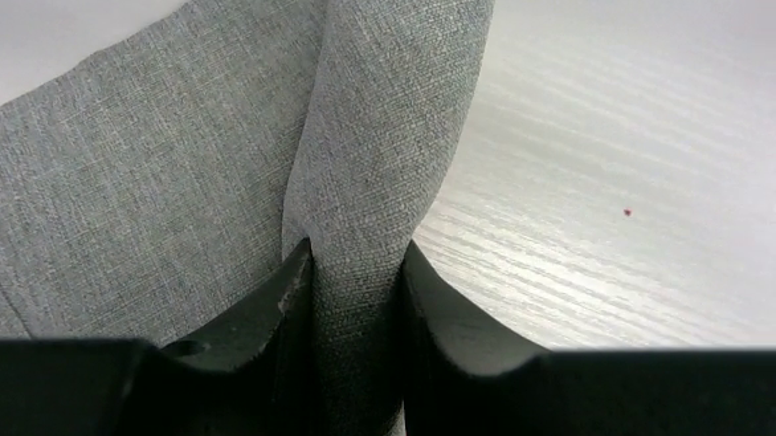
**Question:** In this wrist-cam shot, is the cloth at (127, 196) on the left or the right side of the fingers?
**Answer:** The cloth at (127, 196)? left.

**Question:** what depth is the cloth at (127, 196) at
**Answer:** The depth is 16 cm.

